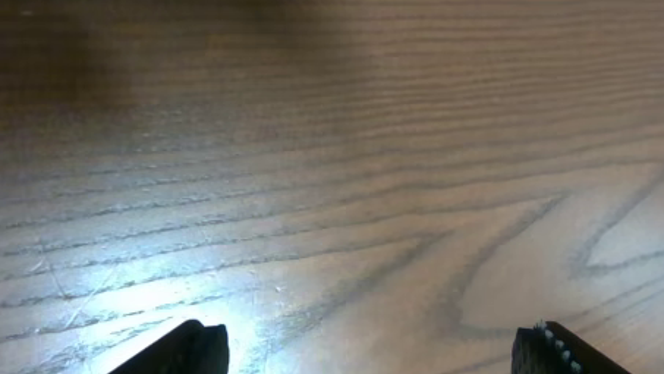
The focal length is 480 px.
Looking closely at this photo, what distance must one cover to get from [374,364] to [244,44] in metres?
0.141

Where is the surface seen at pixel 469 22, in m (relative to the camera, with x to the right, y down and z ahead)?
(0.058, -0.069, 0.194)

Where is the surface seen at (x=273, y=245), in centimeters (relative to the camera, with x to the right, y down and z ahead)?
(-2.1, 2.1, 17.6)

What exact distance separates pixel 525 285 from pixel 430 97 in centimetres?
11.8

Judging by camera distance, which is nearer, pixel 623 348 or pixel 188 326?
pixel 188 326

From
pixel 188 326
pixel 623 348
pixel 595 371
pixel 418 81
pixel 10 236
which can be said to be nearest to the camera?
pixel 595 371

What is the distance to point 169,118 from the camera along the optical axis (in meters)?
0.152

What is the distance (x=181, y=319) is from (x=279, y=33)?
0.102m

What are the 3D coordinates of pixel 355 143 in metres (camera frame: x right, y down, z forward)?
(0.009, -0.017, 0.182)

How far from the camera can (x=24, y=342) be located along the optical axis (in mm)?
147

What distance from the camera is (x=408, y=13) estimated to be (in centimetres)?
18.1

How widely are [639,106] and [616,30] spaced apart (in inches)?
1.95

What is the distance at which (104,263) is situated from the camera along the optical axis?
0.152 metres

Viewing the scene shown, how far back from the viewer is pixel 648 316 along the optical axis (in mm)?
304

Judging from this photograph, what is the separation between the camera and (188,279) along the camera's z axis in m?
0.165

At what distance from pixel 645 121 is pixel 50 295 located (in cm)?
29.8

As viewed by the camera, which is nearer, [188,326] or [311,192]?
[188,326]

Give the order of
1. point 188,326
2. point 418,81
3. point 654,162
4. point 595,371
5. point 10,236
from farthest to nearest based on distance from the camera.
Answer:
point 654,162, point 418,81, point 10,236, point 188,326, point 595,371

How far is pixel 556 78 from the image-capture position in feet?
0.732

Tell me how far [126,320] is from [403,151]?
11.6 cm

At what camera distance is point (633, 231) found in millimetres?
277

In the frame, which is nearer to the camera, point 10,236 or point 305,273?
point 10,236

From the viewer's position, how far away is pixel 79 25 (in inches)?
5.40
